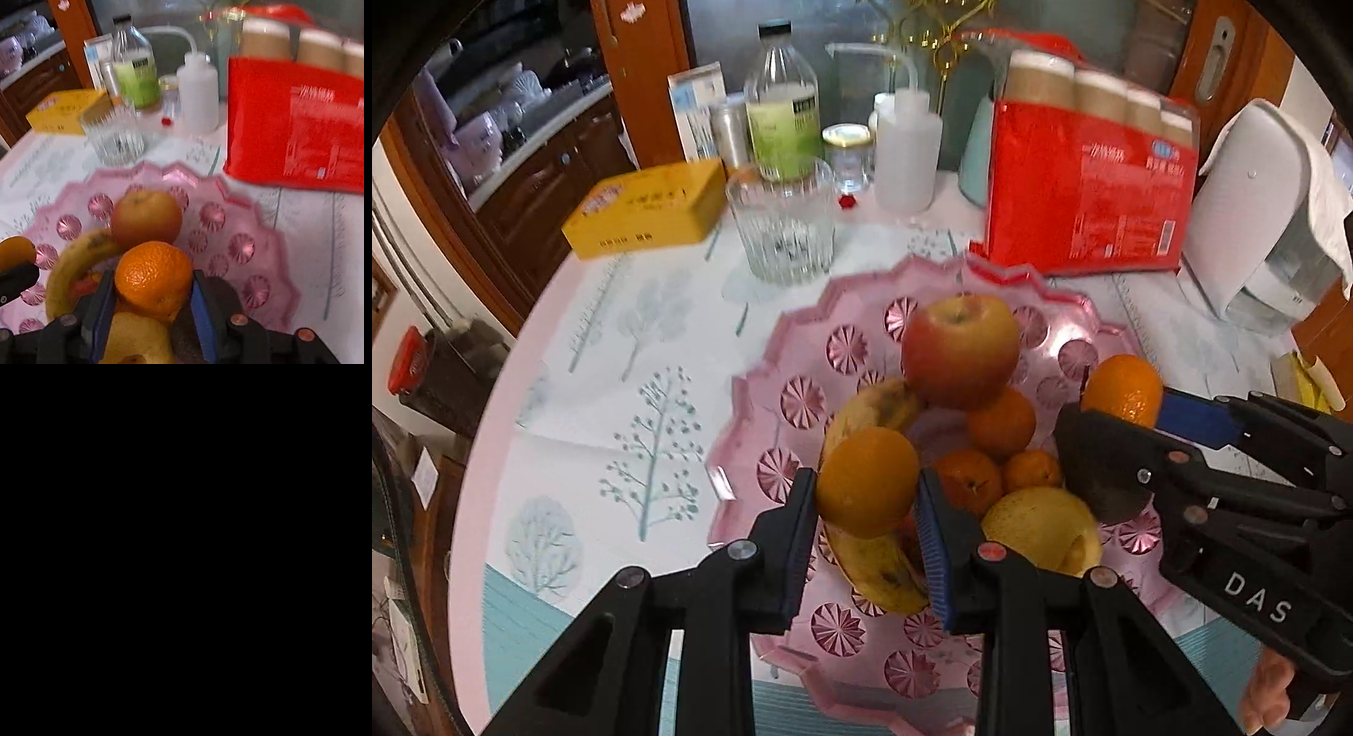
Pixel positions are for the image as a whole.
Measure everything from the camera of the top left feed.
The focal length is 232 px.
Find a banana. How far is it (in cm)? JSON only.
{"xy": [71, 269], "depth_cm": 21.1}
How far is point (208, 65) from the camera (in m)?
0.277
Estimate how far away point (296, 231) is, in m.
0.240
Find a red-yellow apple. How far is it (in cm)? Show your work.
Pixel: (146, 216)
Edge pixels: (109, 224), (181, 211)
Size in the image = √((181 - 109)² + (224 - 211)²) = 73 px
Actual size ≈ 6.6 cm
Depth = focal length · actual size / size in the image = 232 · 6.6 / 73 = 21.0 cm
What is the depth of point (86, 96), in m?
0.419
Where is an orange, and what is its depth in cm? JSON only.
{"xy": [14, 254], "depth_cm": 14.3}
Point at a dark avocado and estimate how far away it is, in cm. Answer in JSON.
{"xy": [190, 341], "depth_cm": 14.5}
